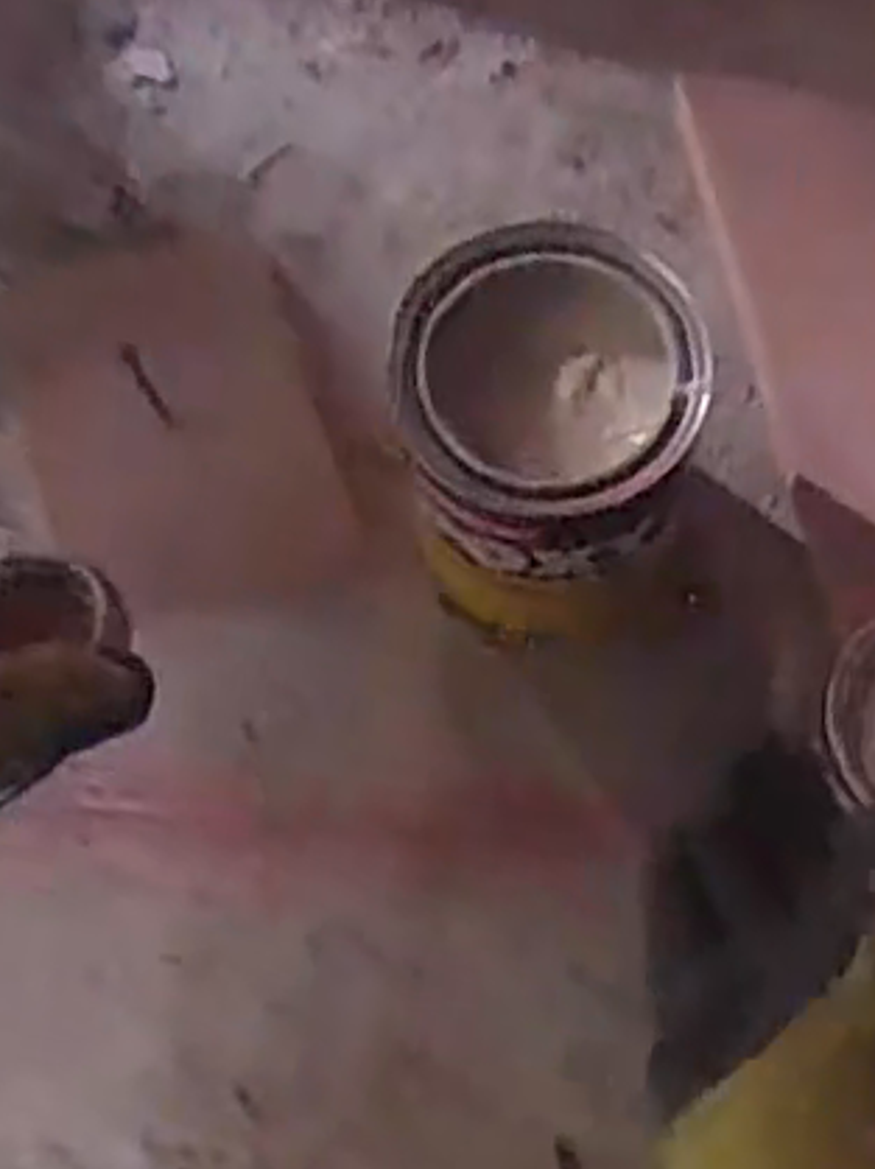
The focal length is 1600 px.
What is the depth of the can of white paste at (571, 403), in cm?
57.5
